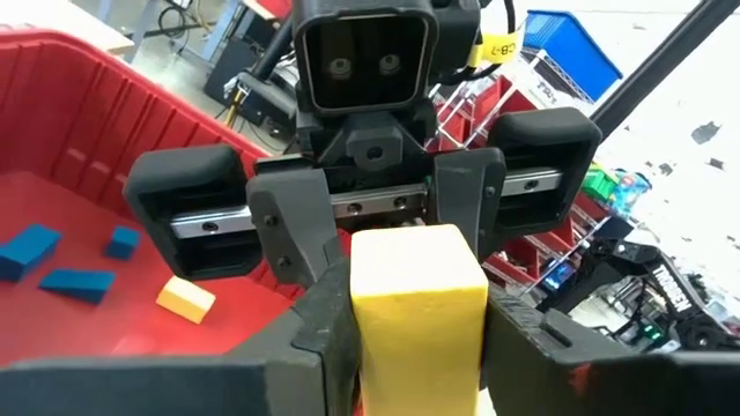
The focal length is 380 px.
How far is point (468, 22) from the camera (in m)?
0.141
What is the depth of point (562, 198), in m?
0.176
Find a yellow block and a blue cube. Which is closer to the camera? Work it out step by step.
Yellow block: pixel (417, 283), depth ≈ 8.2 cm
Blue cube: pixel (29, 249), depth ≈ 39.8 cm
Depths: 8.2 < 39.8
Answer: yellow block
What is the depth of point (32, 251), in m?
0.398
